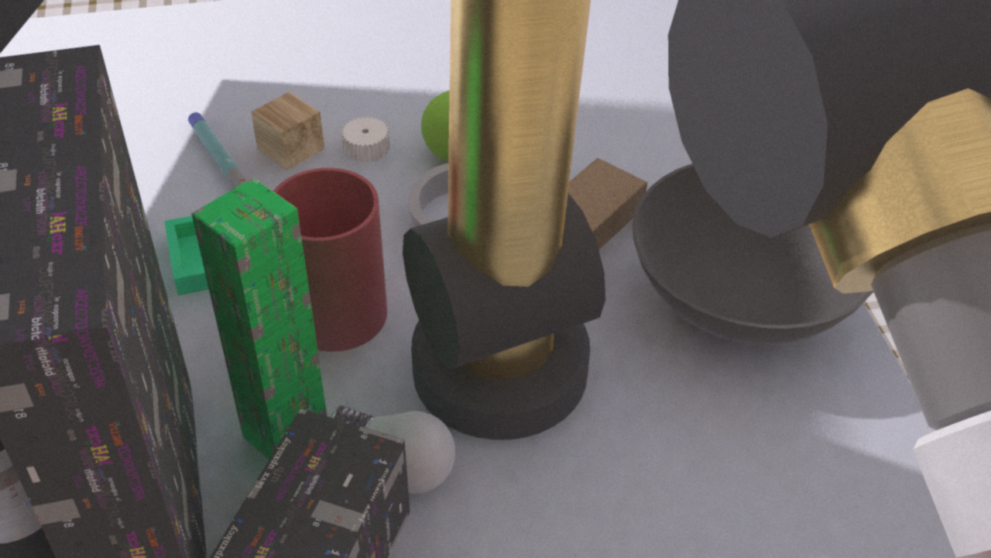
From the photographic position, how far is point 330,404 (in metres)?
0.80

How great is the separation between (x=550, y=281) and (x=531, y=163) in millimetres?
105

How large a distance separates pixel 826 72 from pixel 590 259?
37.9 centimetres

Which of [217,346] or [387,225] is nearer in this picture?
[217,346]

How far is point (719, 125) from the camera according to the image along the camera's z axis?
411 millimetres

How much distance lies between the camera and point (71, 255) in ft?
1.65

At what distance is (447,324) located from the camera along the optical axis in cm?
71.9

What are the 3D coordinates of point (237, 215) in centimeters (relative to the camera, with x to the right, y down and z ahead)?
(-14.0, -3.4, 64.0)

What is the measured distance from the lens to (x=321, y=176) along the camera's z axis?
81.4 centimetres

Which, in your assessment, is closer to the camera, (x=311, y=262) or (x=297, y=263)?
(x=297, y=263)

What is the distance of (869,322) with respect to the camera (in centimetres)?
86.2

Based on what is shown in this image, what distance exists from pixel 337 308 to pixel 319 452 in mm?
150

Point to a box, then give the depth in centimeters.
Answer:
[261, 309], 66.6 centimeters

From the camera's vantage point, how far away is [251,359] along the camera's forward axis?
0.69m

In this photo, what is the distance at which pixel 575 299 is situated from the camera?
0.73m

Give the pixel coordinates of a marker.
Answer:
[216, 149]

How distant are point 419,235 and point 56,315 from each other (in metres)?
0.28

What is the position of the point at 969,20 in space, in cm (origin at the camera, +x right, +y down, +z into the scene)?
(14.9, -8.1, 37.0)

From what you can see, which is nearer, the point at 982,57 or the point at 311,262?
the point at 982,57
